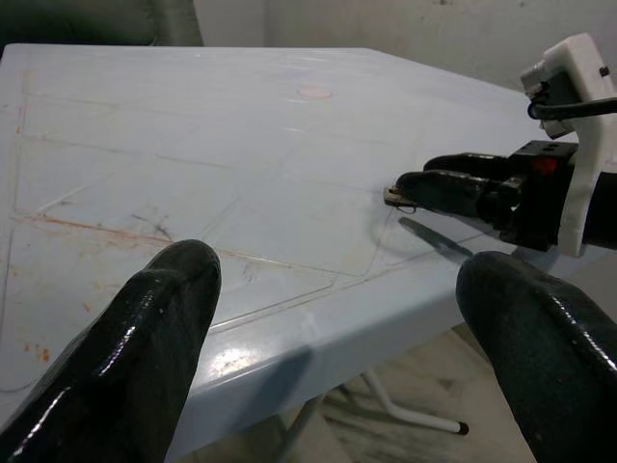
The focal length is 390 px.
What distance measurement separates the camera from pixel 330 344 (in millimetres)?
191

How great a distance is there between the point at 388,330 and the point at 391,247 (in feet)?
0.204

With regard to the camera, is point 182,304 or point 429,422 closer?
point 182,304

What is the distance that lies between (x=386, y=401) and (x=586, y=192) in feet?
2.135

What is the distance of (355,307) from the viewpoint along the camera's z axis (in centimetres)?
20.8

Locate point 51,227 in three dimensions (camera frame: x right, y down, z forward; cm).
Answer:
(-16.4, -0.3, 24.4)

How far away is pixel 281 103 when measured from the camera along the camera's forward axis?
0.506m

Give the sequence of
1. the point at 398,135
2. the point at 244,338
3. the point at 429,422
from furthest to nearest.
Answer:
the point at 429,422, the point at 398,135, the point at 244,338

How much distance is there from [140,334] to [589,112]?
20.1 cm

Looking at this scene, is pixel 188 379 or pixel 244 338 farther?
pixel 244 338

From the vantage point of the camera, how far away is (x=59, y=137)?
14.28 inches

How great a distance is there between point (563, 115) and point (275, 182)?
0.200m

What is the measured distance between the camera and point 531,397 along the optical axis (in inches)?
2.91

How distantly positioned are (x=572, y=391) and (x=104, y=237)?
24.5 cm

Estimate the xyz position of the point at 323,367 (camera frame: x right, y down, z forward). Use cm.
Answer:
(0.5, 6.8, 19.5)

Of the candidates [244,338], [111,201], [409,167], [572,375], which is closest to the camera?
[572,375]

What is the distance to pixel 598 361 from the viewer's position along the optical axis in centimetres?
6.1

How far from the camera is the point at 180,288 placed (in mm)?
75

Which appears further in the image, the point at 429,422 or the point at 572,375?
the point at 429,422

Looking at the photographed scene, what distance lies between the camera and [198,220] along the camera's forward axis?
0.263 meters

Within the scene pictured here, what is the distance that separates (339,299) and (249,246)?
0.068 metres

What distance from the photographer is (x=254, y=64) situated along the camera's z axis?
0.714m

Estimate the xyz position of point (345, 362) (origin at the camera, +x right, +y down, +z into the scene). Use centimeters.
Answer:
(1.6, 6.7, 20.3)
